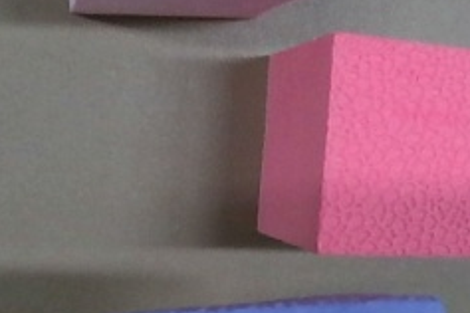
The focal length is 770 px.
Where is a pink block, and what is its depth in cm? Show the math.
Pixel: (389, 135)
Edges: (382, 254), (397, 41)
Size in pixels = √((397 − 382)² + (254 − 41)²) = 214 px
True size ≈ 5.8 cm
Distance from the camera = focal length × true size ÷ size in pixels = 770 × 5.8 ÷ 214 = 20.9 cm
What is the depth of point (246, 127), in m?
0.256
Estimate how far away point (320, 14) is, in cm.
26.3
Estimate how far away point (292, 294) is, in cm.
26.5
